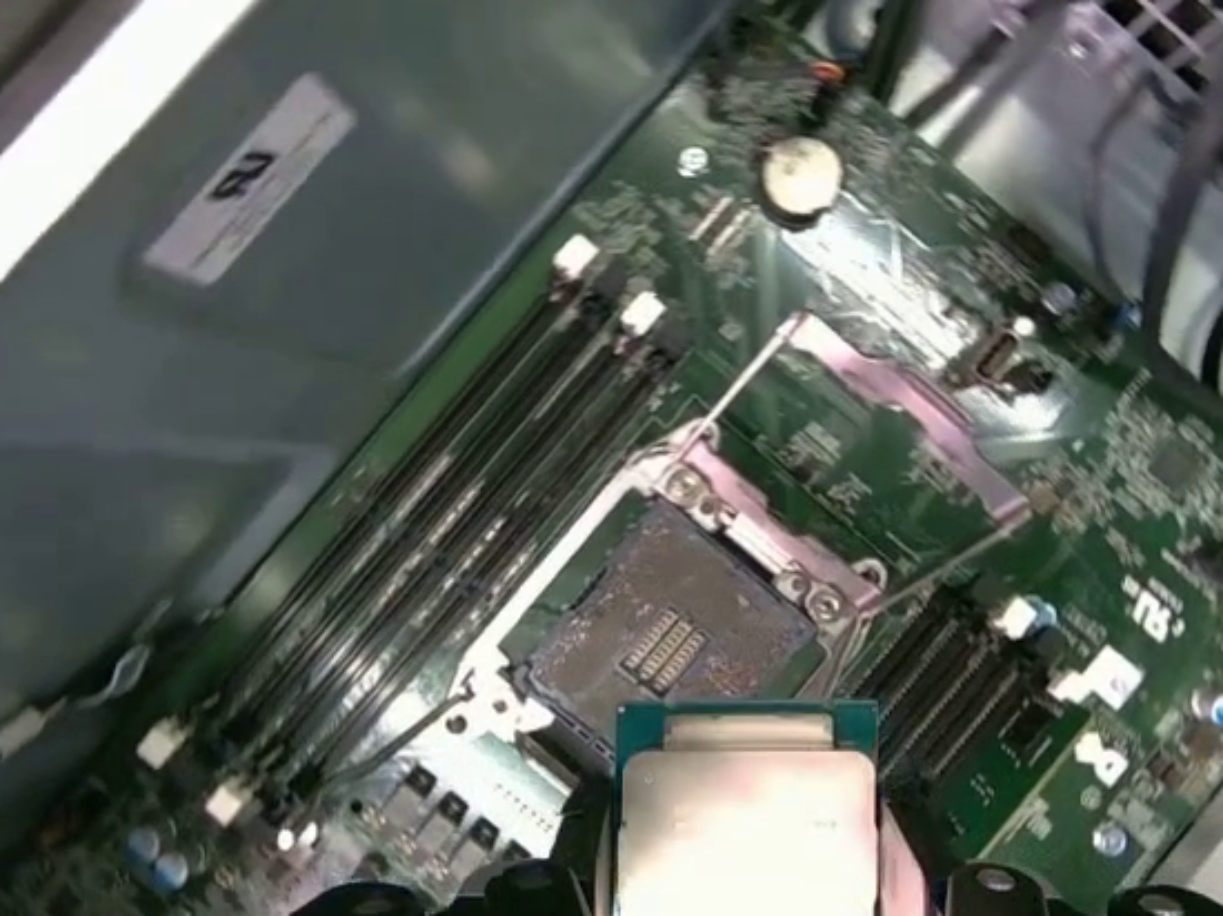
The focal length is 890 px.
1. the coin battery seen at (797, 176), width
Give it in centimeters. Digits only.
2.1
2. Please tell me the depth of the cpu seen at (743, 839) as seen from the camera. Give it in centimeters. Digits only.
14.6
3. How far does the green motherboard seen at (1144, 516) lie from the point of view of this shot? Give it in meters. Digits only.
0.230
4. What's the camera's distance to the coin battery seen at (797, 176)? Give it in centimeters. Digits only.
22.0
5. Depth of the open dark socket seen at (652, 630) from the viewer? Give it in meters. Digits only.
0.221
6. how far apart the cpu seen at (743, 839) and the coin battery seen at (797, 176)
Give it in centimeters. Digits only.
15.4
